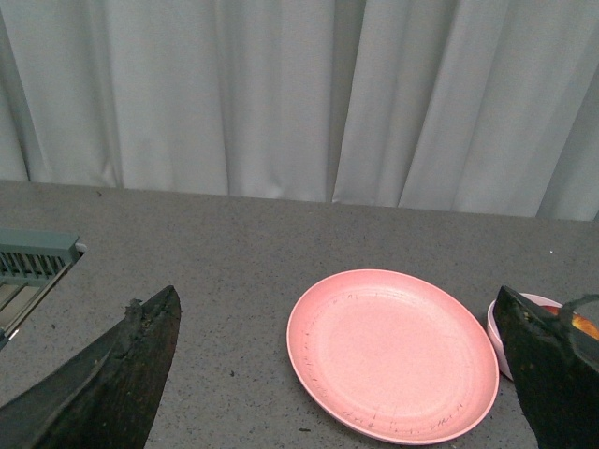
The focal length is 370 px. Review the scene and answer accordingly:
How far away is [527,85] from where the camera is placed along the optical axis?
579 millimetres

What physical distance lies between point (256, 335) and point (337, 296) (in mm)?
113

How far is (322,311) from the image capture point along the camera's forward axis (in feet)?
1.509

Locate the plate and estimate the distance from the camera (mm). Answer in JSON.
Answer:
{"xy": [393, 354], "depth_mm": 420}

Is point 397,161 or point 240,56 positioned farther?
point 397,161

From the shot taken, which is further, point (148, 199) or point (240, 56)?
point (148, 199)

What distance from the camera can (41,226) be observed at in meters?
0.612

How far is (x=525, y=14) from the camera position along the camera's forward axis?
53.2 cm

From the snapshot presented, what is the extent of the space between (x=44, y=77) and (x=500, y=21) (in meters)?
0.716

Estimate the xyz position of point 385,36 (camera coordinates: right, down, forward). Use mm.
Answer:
(126, -284, 543)

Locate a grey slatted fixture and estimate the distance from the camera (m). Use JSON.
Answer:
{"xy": [33, 262], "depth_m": 0.580}

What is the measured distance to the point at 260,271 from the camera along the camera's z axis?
540mm

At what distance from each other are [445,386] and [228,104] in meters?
0.530

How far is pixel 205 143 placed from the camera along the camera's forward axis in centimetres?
66.8

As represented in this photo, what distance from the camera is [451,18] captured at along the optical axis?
0.539m

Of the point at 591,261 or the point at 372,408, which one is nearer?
the point at 372,408

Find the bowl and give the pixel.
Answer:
(493, 329)

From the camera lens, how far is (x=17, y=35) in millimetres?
577

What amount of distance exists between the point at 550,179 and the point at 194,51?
664 millimetres

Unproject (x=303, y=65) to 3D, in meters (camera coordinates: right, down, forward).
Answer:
(0.007, -0.257, 0.580)
